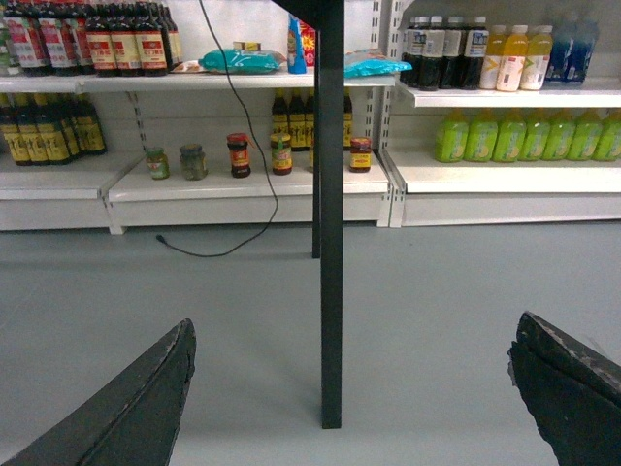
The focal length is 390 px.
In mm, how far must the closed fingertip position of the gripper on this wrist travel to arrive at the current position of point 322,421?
733

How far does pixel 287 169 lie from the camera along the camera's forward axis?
1.38 m

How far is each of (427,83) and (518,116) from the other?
39.5 cm

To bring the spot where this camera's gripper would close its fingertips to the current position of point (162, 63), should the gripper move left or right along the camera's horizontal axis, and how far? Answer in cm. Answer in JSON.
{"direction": "left", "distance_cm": 48.9}

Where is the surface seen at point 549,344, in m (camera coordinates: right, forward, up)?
(0.052, 0.086, -0.023)

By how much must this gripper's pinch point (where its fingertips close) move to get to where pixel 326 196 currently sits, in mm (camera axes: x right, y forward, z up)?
(4, 518, 91)

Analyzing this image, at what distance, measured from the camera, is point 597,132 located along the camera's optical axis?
1453mm

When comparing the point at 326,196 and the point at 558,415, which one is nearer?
the point at 558,415

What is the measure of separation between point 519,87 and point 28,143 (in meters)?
1.77

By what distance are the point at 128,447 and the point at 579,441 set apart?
0.09 meters

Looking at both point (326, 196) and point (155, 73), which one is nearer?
point (326, 196)

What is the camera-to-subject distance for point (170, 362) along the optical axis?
82 mm

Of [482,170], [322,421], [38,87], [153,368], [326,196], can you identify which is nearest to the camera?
[153,368]

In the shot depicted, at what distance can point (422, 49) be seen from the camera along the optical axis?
128.4 centimetres

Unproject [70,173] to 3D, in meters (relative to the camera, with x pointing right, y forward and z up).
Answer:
(-0.907, 1.407, 0.242)

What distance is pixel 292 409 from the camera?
2.596 ft

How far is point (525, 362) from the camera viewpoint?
93 millimetres

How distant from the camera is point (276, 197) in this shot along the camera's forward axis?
1.33m

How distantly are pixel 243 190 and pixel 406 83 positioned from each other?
0.71 metres

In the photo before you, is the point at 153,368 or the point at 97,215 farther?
the point at 97,215

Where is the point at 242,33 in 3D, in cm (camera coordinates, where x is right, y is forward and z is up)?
(-28.9, 145.7, 77.8)

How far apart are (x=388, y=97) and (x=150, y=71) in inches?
35.23

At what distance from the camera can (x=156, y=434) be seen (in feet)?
0.26

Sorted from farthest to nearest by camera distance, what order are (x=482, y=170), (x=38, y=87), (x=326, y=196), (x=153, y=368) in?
(x=482, y=170) > (x=38, y=87) > (x=326, y=196) > (x=153, y=368)

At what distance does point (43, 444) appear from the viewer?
62mm

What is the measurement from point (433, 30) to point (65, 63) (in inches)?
46.38

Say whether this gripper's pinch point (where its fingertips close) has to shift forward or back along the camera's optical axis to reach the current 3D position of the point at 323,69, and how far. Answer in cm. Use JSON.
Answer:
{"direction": "forward", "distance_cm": 44.4}
